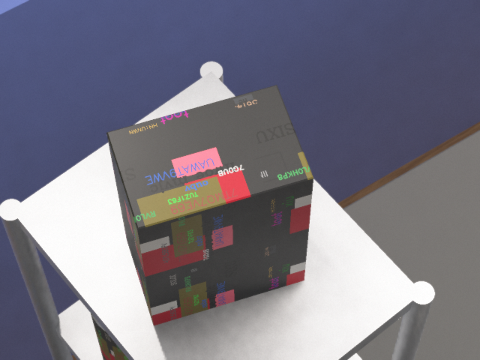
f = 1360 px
### the camera and pixel (457,295) less than 9 feet apart?
yes

### need distance the box at (214,202) to pixel (331,339)
In feet, please. Use a full sentence.
The box at (214,202) and pixel (331,339) are 0.6 feet apart.

### Distance between pixel (169,39) and pixel (54,281) please
In feet, please. Use a full sentence.
The direct distance between pixel (169,39) and pixel (54,281) works out to 1.6 feet.

### Estimate how far from the lens the box at (214,202) is. In feet, please. Use a full sentence.
The z-distance from the camera to the box at (214,202) is 2.5 feet.

### I want to know how far pixel (13,273) is from the camera. In feet, please. Use a full sentence.
From the lens, pixel (13,273) is about 5.9 feet away.

